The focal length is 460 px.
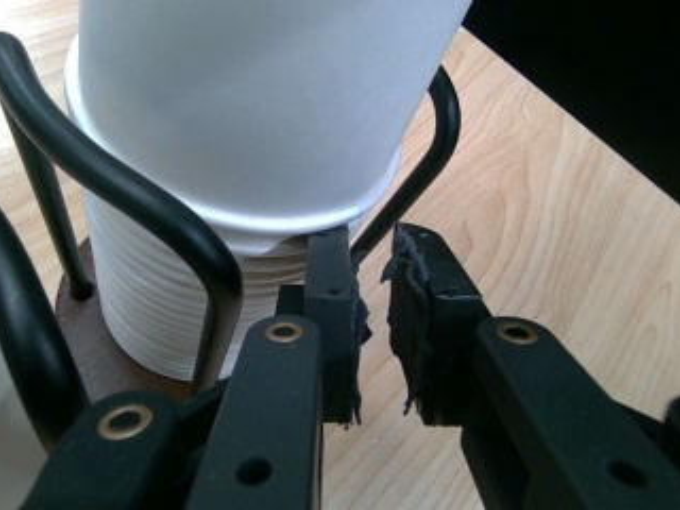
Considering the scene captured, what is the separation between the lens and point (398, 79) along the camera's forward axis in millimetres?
78

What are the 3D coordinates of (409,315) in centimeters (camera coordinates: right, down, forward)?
(1.3, 1.1, 8.7)

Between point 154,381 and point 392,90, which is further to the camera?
point 154,381

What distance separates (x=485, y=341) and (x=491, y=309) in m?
0.199

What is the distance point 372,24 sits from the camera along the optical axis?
0.216ft

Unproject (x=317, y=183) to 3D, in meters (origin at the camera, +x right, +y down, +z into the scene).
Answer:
(-0.004, -0.014, 0.089)

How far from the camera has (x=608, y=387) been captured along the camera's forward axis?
258 mm

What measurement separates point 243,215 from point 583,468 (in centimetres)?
6.9

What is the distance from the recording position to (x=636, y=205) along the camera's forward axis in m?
0.366

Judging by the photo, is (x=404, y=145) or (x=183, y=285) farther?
(x=404, y=145)

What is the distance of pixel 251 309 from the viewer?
11.0 centimetres

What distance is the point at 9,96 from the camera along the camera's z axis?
0.234ft

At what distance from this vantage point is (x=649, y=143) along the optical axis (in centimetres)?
57.5

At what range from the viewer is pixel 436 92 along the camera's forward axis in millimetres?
118

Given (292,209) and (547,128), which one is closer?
(292,209)

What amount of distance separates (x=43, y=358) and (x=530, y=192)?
32.4 centimetres

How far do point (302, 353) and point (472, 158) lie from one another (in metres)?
0.288
